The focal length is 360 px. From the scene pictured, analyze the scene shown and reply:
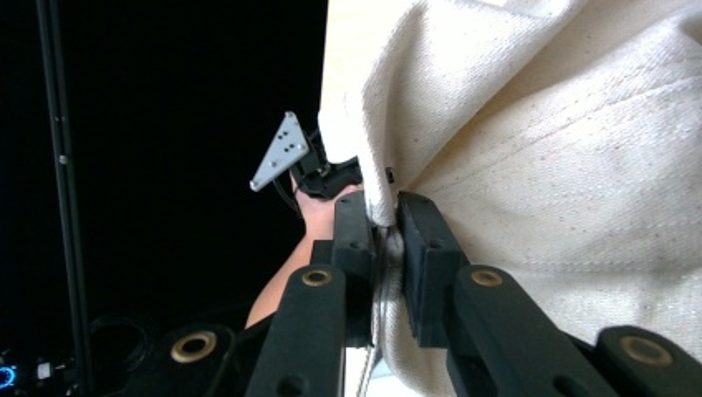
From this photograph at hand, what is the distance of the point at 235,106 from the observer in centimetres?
110.5

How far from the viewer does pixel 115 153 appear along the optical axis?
3.239ft

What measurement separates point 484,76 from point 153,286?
50.52 inches

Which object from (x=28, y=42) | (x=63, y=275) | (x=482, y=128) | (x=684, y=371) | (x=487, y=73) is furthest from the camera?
(x=63, y=275)

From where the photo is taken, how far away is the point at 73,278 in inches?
40.05

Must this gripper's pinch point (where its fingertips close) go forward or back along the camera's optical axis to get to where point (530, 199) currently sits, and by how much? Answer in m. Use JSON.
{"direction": "forward", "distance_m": 0.059}

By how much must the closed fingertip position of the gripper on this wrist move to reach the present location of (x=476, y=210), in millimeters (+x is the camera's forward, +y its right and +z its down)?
(61, 52, 0)

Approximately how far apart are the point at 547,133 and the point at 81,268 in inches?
48.65

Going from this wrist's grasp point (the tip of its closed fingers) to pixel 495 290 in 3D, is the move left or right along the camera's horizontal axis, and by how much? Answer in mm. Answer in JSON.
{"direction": "right", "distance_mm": 19}

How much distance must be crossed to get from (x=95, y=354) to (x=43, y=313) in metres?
0.212

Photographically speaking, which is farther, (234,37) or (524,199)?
(234,37)

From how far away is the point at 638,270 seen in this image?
0.518 feet

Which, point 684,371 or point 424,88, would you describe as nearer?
point 684,371

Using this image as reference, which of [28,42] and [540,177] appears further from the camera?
[28,42]

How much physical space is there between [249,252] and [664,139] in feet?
4.156

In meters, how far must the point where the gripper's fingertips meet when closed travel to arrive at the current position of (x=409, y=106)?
0.045

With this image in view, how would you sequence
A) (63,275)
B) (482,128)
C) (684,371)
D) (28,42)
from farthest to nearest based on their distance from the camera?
(63,275) → (28,42) → (482,128) → (684,371)

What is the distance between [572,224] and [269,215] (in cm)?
118.1

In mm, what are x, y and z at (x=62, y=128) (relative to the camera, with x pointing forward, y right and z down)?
(912, -737, -179)

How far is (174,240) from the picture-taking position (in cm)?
114.4

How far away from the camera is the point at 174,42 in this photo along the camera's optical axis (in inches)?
38.49

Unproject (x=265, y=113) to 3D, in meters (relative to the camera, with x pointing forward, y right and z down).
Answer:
(1.154, -0.271, -0.272)

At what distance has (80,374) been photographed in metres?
1.090

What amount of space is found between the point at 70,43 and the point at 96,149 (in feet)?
0.865

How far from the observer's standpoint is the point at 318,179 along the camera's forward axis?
398 millimetres

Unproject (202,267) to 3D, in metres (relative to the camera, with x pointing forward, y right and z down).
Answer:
(1.223, -0.502, 0.235)

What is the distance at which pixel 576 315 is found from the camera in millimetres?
169
